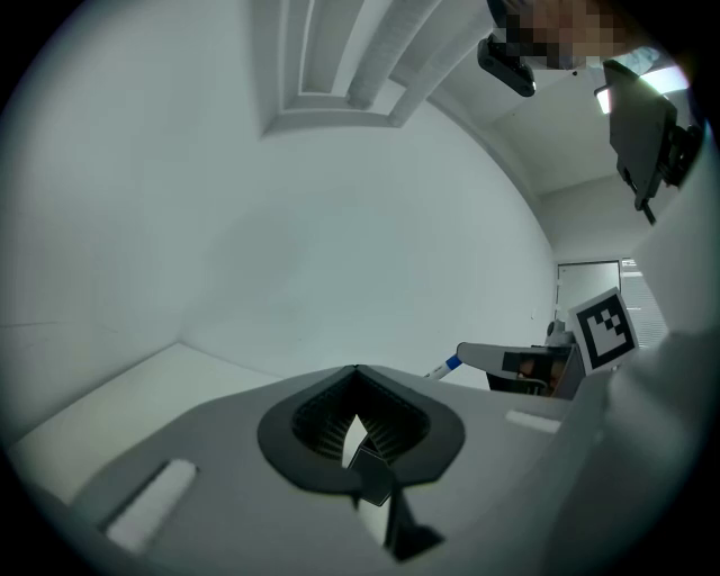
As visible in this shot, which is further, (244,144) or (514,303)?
(514,303)

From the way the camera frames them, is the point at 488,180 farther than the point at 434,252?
Yes

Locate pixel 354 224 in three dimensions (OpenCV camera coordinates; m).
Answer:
(-0.019, -0.227, 0.596)

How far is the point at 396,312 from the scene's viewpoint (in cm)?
64.9

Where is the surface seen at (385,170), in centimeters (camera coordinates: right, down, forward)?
(10.8, -49.8, 63.8)

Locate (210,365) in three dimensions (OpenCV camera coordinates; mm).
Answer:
(-453, 239, 390)

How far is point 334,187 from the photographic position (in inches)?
22.46

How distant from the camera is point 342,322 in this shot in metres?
0.581

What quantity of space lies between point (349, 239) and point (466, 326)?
72.9cm

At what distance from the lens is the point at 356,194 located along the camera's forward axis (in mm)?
597

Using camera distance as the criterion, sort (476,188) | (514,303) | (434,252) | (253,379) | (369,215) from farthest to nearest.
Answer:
1. (514,303)
2. (476,188)
3. (434,252)
4. (369,215)
5. (253,379)

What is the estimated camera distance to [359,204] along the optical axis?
60.2 cm

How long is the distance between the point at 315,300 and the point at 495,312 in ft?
3.449

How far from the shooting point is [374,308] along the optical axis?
0.619 m

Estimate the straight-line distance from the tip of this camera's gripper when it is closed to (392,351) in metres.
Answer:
0.584

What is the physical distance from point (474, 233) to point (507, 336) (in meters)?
0.790

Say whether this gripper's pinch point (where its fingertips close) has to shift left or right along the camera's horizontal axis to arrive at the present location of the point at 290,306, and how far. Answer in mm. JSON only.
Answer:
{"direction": "left", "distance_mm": 233}

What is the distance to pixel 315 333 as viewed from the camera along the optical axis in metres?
0.551

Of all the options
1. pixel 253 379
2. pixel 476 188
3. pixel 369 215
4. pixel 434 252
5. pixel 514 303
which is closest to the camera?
pixel 253 379

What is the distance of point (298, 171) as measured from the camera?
20.74 inches

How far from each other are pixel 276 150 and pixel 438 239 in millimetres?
768

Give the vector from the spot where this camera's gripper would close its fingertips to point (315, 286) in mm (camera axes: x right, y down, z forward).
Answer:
(-156, -55, 443)

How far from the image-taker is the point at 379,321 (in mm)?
626

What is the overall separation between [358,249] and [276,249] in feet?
0.919

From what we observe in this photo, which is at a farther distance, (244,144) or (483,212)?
(483,212)

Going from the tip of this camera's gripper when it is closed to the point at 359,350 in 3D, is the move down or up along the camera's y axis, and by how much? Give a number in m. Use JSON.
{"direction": "down", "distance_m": 0.181}

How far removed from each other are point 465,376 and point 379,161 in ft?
3.815
